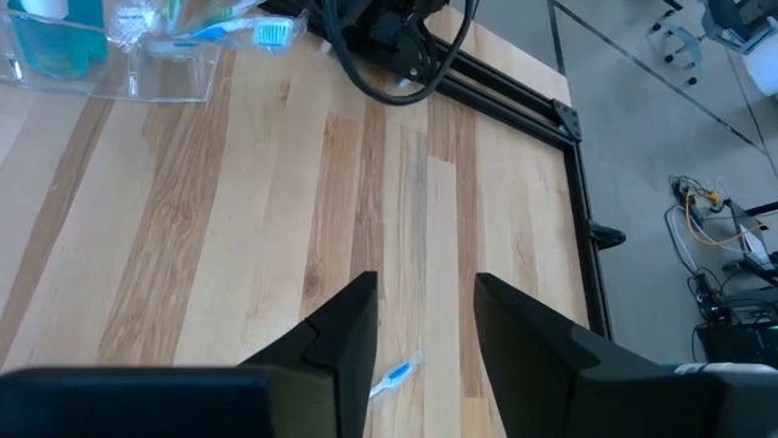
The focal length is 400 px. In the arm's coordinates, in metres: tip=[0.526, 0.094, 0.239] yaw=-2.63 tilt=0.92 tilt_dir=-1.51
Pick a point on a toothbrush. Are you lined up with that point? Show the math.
Toothbrush: pixel (393, 378)
Going straight down, the gripper lands at: (242, 361)
Error right in the image ≈ 0.135 m
Error up in the image ≈ -0.008 m
Image right, in the arm's axes = (cos(yaw), sin(yaw)) = (cos(-2.63), sin(-2.63)) = (-0.872, -0.490)
Image up, in the arm's axes = (-sin(yaw), cos(yaw)) = (0.490, -0.872)
Move = error right × image right + error up × image up = 0.135 × (-0.872, -0.490) + (-0.008) × (0.490, -0.872) = (-0.122, -0.059) m
New position = tip + move = (0.526, 0.094) + (-0.122, -0.059) = (0.404, 0.035) m
Distance to move = √((-0.122)² + (-0.059)²) = 0.136 m
Lined up (within 0.02 m)? 0.136 ≥ 0.02, so no
